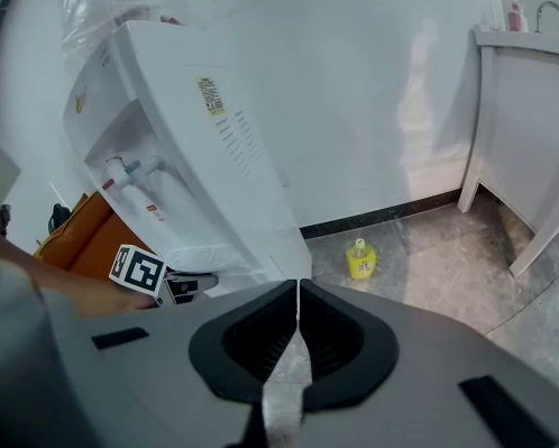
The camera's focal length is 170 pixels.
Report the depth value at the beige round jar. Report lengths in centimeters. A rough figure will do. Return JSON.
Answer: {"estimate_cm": null}
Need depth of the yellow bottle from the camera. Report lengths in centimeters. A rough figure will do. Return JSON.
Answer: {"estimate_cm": 51}
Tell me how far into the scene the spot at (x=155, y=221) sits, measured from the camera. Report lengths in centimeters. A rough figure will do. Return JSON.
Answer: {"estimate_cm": 33}
